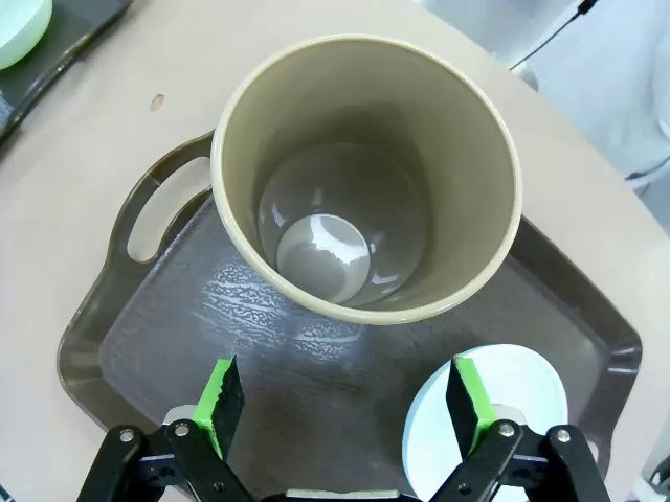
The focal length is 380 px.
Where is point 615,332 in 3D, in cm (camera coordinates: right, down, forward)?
(23.9, 6.3, 26.0)

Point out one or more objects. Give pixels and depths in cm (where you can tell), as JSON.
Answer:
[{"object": "brown tumbler", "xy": [367, 178]}, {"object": "blue bowl", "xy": [523, 397], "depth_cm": 20.0}]

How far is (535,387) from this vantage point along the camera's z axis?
0.661ft

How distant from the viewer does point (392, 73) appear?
116mm

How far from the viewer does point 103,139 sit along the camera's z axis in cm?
25.2

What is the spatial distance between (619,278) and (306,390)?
297 millimetres

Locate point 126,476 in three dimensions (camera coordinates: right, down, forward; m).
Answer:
(-0.052, 0.054, 0.073)

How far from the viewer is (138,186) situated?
212 millimetres

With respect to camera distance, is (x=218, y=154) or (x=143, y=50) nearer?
(x=218, y=154)

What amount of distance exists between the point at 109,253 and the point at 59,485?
19.7 cm

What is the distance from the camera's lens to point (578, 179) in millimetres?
297

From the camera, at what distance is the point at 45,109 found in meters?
0.249

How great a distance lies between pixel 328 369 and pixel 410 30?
0.297 meters

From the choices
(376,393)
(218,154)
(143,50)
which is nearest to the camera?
(218,154)

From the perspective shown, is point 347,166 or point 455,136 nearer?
point 455,136

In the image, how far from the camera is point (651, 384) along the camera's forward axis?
277mm

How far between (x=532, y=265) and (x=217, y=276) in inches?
9.10

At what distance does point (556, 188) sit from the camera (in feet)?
0.956
